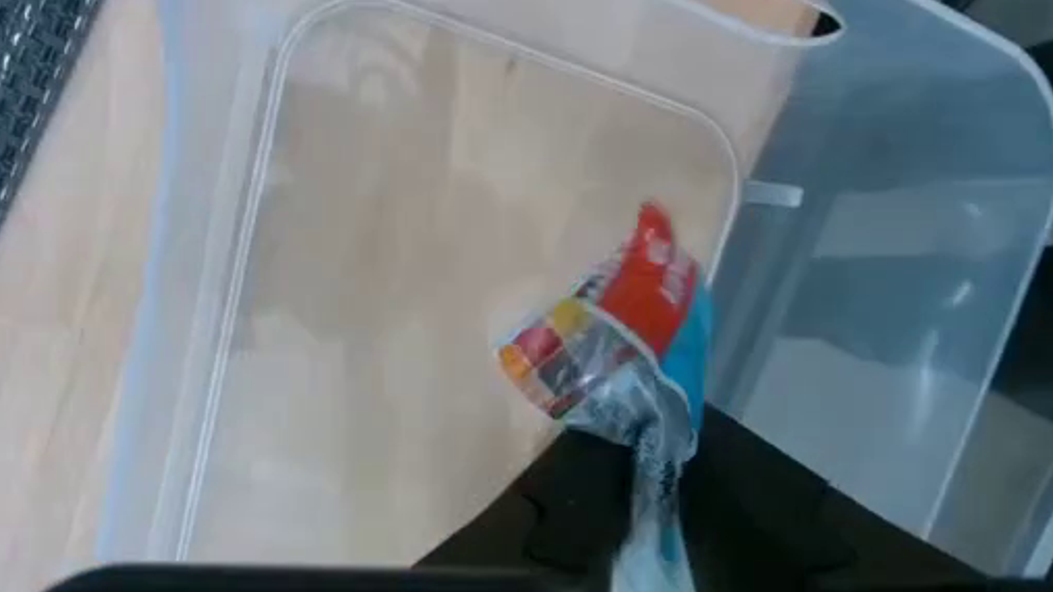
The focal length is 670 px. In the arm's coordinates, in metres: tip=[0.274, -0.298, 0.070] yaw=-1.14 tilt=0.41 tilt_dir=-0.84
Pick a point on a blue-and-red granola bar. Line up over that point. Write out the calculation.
Blue-and-red granola bar: pixel (615, 335)
Going straight down, the gripper lands at: (490, 325)
Gap right in the picture ~ -0.008 m (measured in the arm's xy plane; from this camera angle, the point appears right of the landing spot)
Gap up in the picture ~ 0.019 m
Picture right, in the arm's axes = (cos(yaw), sin(yaw)) = (cos(-1.14), sin(-1.14)) = (0.418, -0.909)
Picture up, in the arm's axes = (-sin(yaw), cos(yaw)) = (0.909, 0.418)
Move = gap right * picture right + gap up * picture up = -0.008 * (0.418, -0.909) + 0.019 * (0.909, 0.418) = (0.014, 0.015) m
Goal = tip + move = (0.274, -0.298) + (0.014, 0.015) = (0.288, -0.283) m
Length of the move = sqrt(0.014**2 + 0.015**2) = 0.021 m
Lined up before the move (within 0.02 m)? 0.021 >= 0.02, so no
